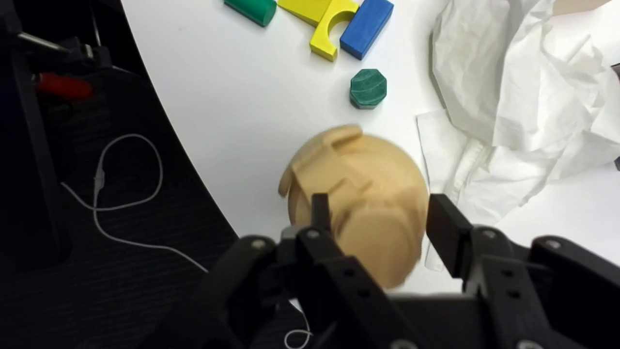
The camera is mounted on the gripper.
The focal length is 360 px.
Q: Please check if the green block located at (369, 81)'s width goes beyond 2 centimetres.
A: Yep
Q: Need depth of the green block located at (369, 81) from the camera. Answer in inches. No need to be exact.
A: The green block located at (369, 81) sits about 15 inches away.
